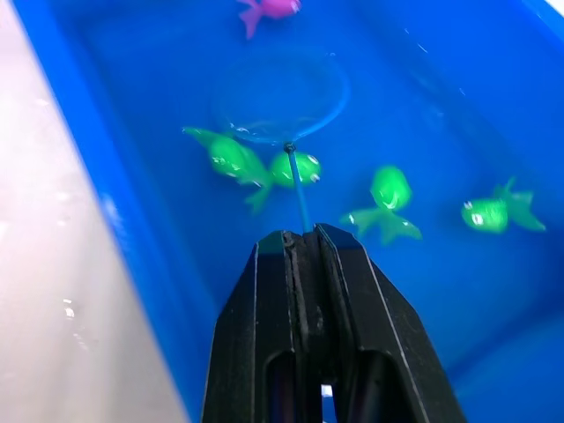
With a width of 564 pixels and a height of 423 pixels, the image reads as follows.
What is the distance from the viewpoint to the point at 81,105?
0.390 feet

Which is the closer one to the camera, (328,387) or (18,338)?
(328,387)

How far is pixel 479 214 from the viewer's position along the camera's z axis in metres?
0.153

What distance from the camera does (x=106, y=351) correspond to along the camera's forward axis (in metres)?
0.159

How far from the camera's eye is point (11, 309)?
16.6 centimetres

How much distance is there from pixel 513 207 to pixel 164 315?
0.160 metres

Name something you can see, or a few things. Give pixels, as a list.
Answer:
- net [280,98]

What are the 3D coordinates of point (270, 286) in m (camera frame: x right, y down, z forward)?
(-0.002, 0.015, 0.064)

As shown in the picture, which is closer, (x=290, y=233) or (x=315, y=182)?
(x=290, y=233)

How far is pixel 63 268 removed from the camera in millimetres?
174

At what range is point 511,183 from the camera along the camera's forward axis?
0.165m

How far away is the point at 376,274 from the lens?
0.066 metres

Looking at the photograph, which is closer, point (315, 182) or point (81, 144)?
point (81, 144)

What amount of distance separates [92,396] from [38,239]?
8.5cm

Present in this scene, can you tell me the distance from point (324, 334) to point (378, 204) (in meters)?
0.109

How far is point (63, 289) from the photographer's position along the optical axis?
17.0cm

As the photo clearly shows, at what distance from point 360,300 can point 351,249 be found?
0.046 ft

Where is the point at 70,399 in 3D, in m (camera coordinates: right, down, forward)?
(-0.094, 0.085, 0.151)
